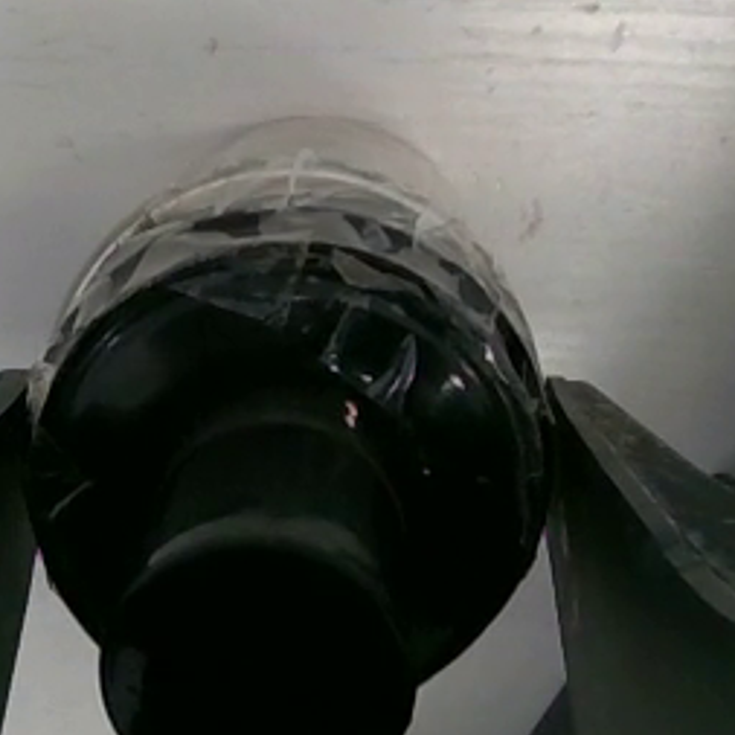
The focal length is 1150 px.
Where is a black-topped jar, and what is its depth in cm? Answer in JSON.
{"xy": [289, 480], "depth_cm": 10.0}
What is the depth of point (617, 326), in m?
0.224
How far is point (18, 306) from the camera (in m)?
0.229
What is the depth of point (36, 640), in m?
0.243
